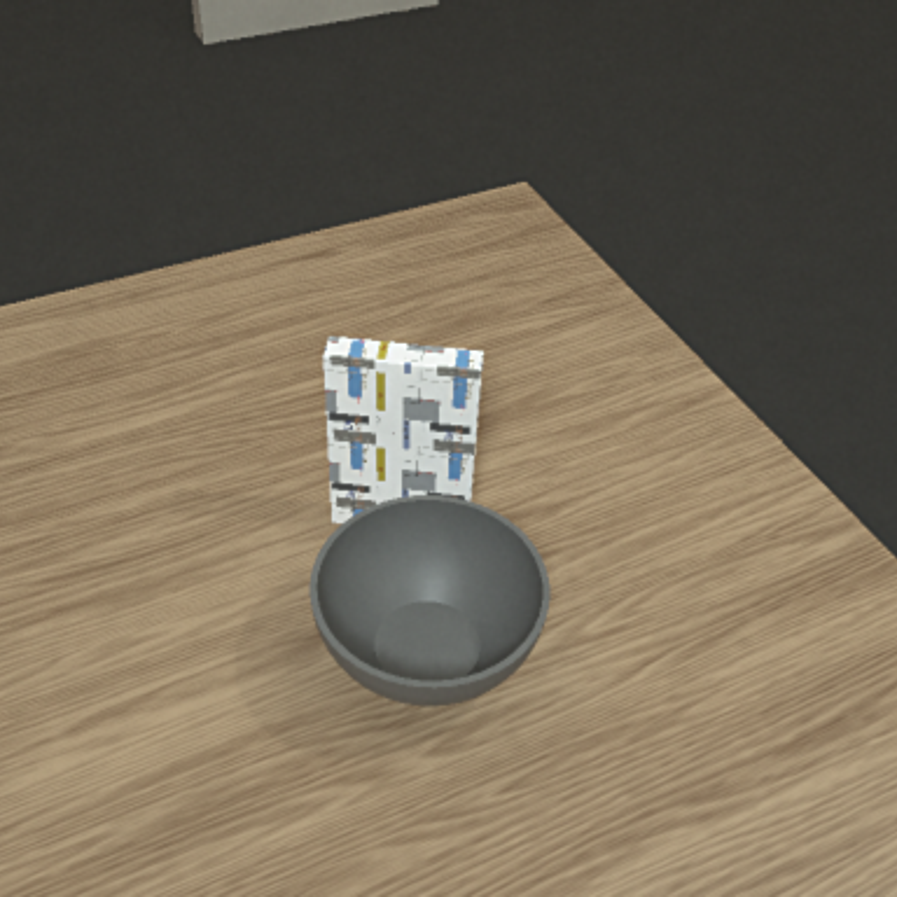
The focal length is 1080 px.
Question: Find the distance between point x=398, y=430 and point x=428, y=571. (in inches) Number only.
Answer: 2.9

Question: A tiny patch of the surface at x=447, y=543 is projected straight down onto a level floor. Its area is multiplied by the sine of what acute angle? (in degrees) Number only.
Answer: 28

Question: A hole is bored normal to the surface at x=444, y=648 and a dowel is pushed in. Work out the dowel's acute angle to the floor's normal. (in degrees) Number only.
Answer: 0

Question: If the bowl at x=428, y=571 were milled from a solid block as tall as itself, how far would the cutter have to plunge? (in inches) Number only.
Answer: 1.9

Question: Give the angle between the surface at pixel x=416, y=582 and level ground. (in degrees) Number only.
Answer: 44

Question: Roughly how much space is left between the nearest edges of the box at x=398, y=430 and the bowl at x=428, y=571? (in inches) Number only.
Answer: 0.8

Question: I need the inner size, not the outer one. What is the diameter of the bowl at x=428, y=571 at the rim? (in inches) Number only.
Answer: 4.1

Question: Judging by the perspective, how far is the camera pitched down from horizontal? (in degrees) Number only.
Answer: 45

